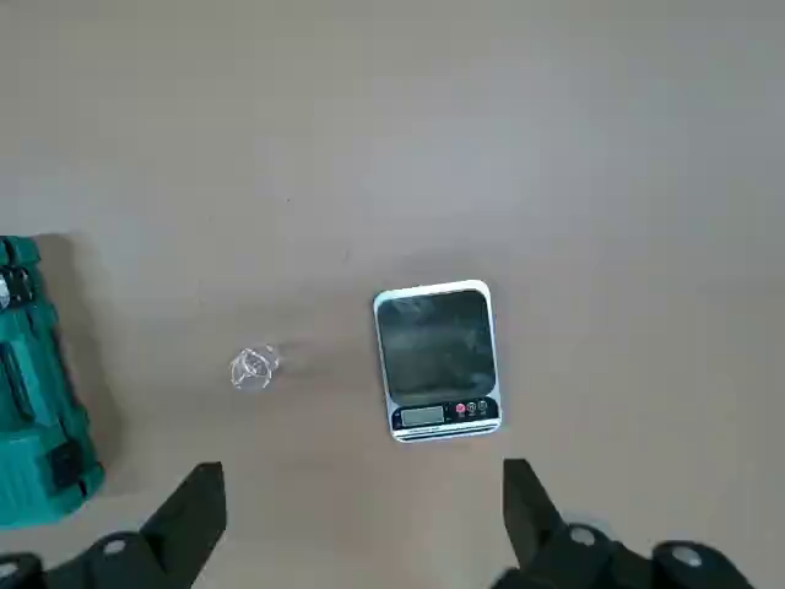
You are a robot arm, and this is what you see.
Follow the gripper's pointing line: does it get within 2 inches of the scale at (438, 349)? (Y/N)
N.
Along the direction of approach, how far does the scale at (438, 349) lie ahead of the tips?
Roughly 0.436 metres.
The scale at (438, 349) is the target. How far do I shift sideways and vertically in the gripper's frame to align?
Right: 0.062 metres, down: 0.062 metres.
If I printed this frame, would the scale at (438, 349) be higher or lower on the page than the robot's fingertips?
Higher.
